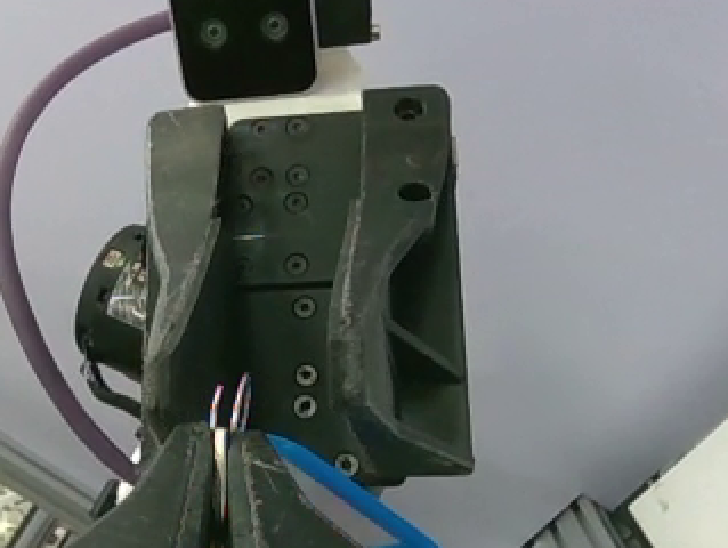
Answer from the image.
Input: Depth estimate for pixel (x=724, y=170), please. Use inches. Use a full sentence.
Output: Measured from the camera, pixel (x=724, y=170) is 30.9 inches away.
Input: I'm checking: pixel (x=605, y=119) further than 53 inches from the camera? (Y/N)
Output: N
Input: How far off is pixel (x=633, y=341) from whoever took this picture in inches? Use a full sentence.
Output: The depth of pixel (x=633, y=341) is 32.8 inches.
Input: For pixel (x=172, y=106) and pixel (x=357, y=181), whose distance to the camera is larger? Use a full sentence.
Output: Comparing pixel (x=357, y=181) and pixel (x=172, y=106), the more distant object is pixel (x=172, y=106).
Input: Check: pixel (x=500, y=478) nearer than 50 inches to camera? (Y/N)
Output: Y
